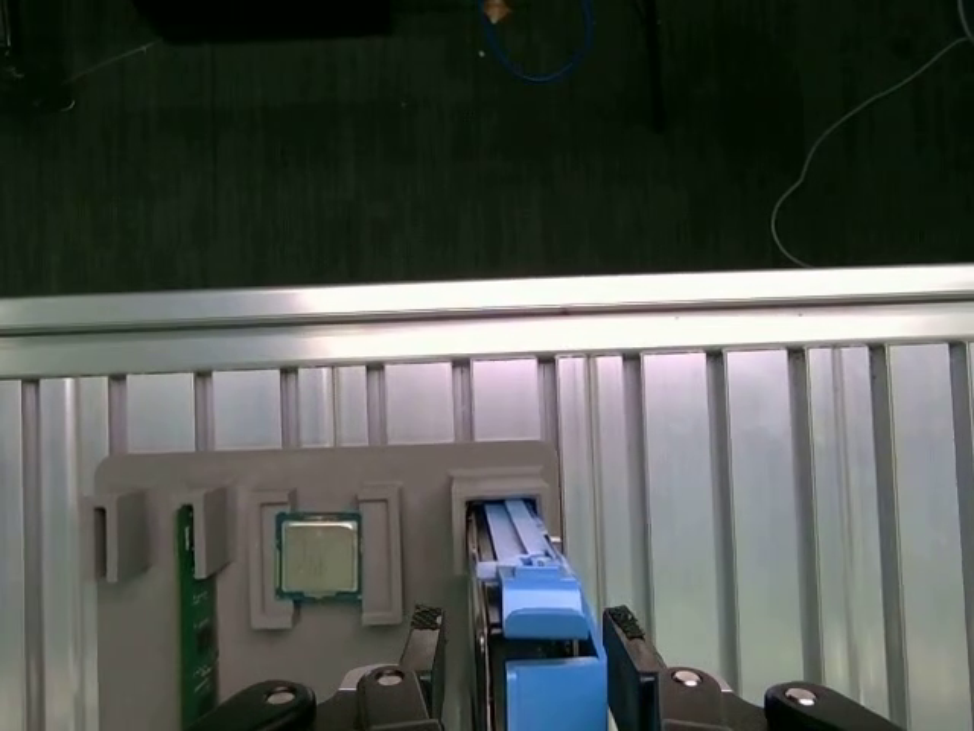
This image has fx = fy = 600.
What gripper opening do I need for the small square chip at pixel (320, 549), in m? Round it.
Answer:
roughly 0.03 meters
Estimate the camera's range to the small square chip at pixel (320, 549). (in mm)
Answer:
Approximately 254 millimeters.
